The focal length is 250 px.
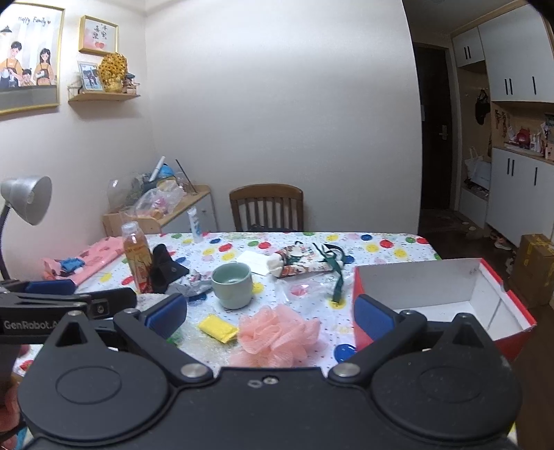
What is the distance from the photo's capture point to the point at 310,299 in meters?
0.55

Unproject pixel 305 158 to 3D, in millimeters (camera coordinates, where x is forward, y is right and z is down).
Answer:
(1413, 194, -439)

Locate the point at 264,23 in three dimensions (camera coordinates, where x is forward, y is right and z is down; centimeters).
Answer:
(111.4, -4.0, -123.3)

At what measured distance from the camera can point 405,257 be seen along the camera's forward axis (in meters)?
0.65

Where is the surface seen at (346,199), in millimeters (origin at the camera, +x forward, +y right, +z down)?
(1469, 438, -218)

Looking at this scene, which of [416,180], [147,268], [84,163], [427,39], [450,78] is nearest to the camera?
[147,268]

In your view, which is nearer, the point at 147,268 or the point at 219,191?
the point at 147,268

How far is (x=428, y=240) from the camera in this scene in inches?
87.98

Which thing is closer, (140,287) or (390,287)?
(390,287)

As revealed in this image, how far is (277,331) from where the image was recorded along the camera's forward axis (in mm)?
372

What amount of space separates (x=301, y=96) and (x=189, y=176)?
2.753ft

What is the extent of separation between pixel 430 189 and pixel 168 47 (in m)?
3.10

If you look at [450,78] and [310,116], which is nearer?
[310,116]

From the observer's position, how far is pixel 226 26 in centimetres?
114.4

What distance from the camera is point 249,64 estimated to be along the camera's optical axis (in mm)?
1236

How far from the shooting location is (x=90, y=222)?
992mm

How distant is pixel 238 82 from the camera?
4.225 ft

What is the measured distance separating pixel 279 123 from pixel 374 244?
37.05 inches

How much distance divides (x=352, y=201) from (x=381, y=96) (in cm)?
65.5

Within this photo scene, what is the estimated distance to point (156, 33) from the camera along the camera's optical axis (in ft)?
3.90

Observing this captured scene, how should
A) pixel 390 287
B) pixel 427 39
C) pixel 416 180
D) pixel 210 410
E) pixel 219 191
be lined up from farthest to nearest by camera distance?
pixel 427 39 > pixel 219 191 > pixel 416 180 > pixel 390 287 > pixel 210 410

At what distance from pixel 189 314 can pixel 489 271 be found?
0.63m

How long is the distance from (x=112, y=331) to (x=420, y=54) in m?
3.53
